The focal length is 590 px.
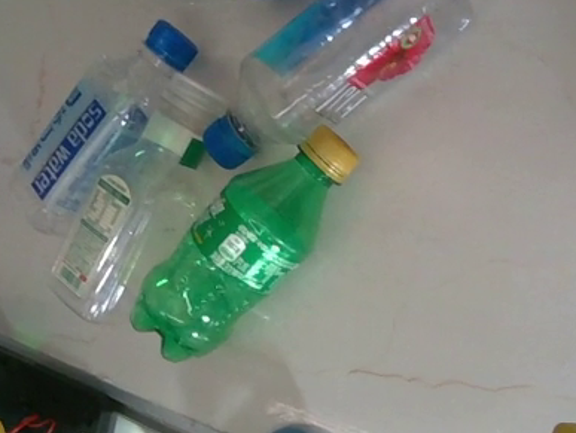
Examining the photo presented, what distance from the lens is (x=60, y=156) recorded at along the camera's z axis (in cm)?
37.8

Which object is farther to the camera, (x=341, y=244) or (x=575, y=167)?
(x=341, y=244)

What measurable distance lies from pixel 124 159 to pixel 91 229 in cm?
4.8

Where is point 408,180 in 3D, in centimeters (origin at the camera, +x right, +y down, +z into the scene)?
(6.8, -2.0, 33.3)

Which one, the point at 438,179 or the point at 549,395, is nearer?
the point at 549,395

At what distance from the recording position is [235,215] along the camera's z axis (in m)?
0.31

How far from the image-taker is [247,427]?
1.181ft

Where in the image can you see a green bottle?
(235, 250)

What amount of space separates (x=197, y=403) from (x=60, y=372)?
0.13m

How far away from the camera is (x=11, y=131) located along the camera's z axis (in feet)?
1.60

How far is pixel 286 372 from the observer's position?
1.157 ft

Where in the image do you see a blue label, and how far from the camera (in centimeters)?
(94, 139), 36.8 centimeters

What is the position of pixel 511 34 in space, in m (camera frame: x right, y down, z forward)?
(0.119, -0.096, 0.318)

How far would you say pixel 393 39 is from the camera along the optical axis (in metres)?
0.30

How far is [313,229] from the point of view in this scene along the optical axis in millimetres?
323

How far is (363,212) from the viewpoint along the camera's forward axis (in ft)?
1.12

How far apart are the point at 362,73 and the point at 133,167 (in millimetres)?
150

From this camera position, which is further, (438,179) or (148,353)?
(148,353)

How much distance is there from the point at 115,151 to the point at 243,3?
131 mm
